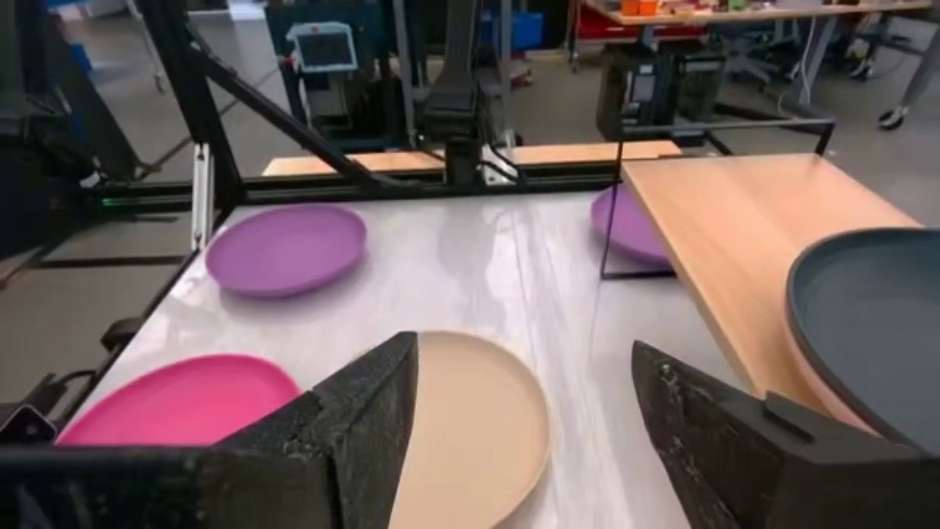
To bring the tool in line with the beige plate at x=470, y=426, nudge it left.
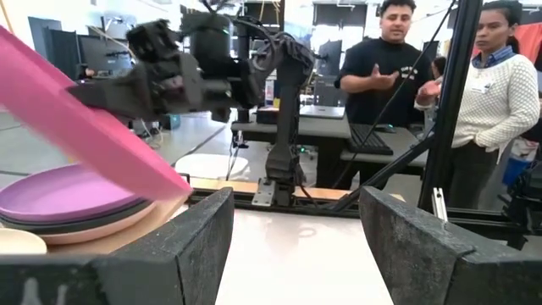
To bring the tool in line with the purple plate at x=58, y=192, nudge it left.
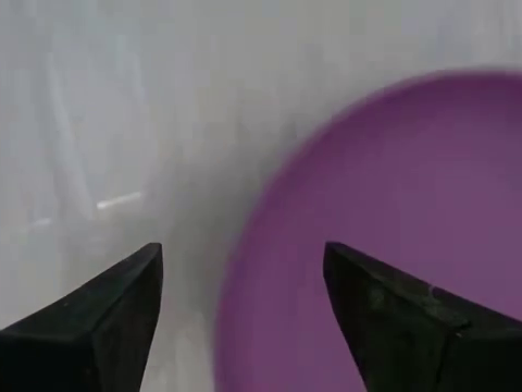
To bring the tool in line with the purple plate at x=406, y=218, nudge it right.
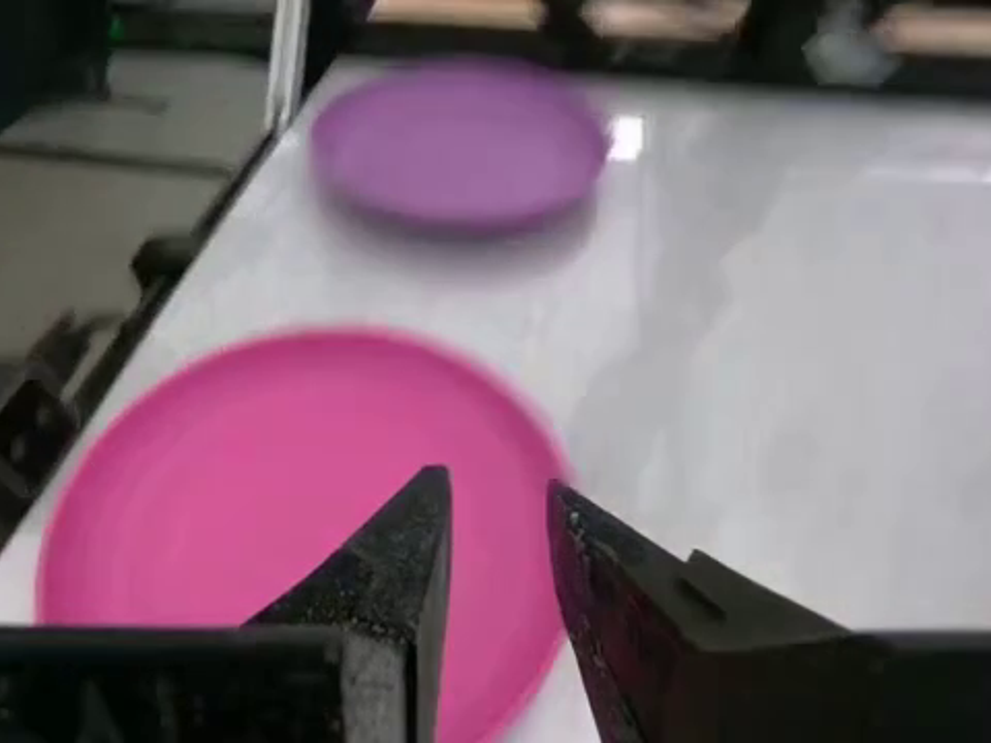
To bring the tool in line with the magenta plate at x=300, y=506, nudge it left.
